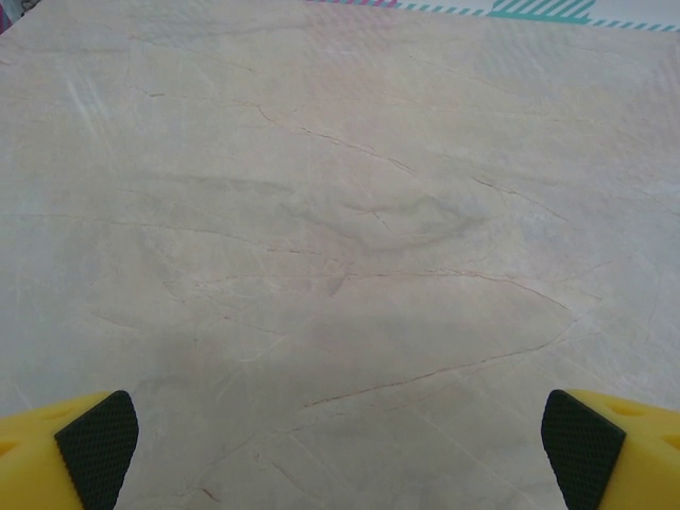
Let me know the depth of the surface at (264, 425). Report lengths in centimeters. 14.3 cm
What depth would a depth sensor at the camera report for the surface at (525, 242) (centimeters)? 19.8 cm
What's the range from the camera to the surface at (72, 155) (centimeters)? 22.1 cm
